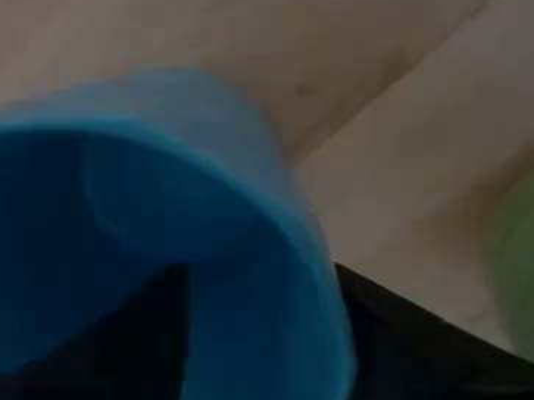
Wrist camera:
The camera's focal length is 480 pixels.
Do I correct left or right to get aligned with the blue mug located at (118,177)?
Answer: left
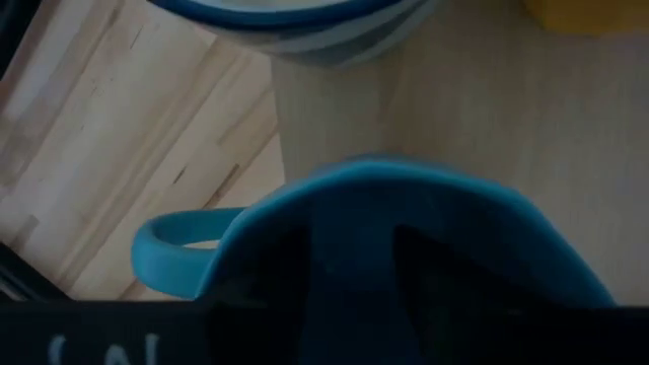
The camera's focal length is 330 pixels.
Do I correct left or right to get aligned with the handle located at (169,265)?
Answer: left
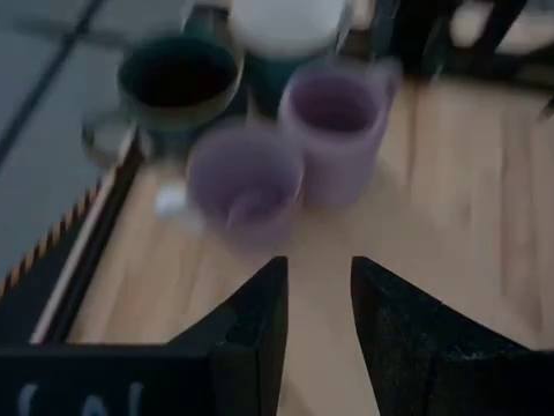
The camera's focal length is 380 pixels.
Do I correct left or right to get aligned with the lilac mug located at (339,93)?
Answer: right
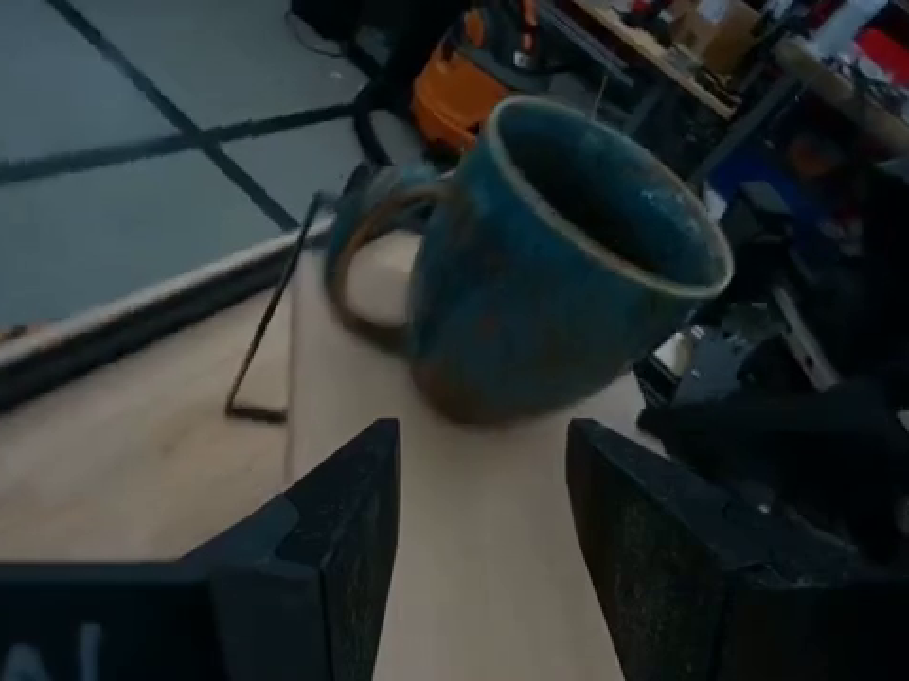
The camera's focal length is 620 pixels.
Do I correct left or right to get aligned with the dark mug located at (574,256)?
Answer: right
